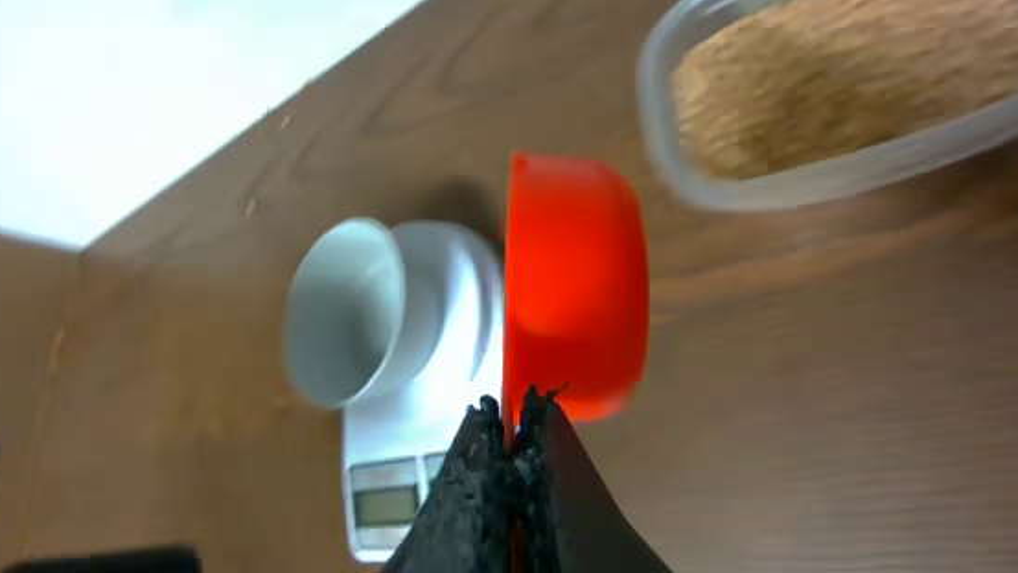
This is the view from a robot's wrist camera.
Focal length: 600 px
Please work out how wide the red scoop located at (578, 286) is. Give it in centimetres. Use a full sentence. The red scoop located at (578, 286) is approximately 2.8 cm in width.
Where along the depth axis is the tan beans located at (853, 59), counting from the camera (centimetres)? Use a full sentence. Measured from the camera, the tan beans located at (853, 59) is 25.9 cm away.
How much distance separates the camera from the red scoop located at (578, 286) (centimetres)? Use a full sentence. Seen from the camera, the red scoop located at (578, 286) lies at a depth of 11.1 cm.
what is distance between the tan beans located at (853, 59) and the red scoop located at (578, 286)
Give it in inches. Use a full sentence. The vector from the tan beans located at (853, 59) to the red scoop located at (578, 286) has a length of 8.7 in.
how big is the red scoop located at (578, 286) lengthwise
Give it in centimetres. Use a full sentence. Along its longest axis, the red scoop located at (578, 286) measures 5.3 cm.
